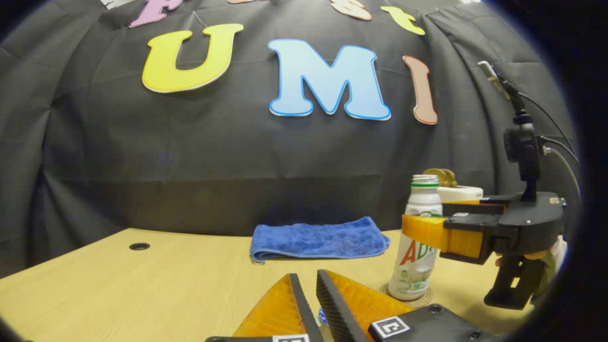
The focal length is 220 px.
**Question:** Please tell me the depth of the surface at <215, 324> as seen from the camera.
**Answer:** Its depth is about 19 centimetres.

**Question:** Distance of the surface at <272, 265> from the lens?
**Answer:** The depth is 41 centimetres.

**Question:** Of the surface at <399, 173> and the surface at <150, 136>, which sits deeper in the scene?
**Answer:** The surface at <399, 173> is the more distant one.

**Question:** Say the depth of the surface at <181, 140>.
**Answer:** It's 53 centimetres away.

**Question:** What's the range from the camera to the surface at <106, 91>?
**Answer:** 43 centimetres from the camera.

**Question:** What's the distance from my viewpoint to the surface at <329, 178>?
**Answer:** 63 centimetres.

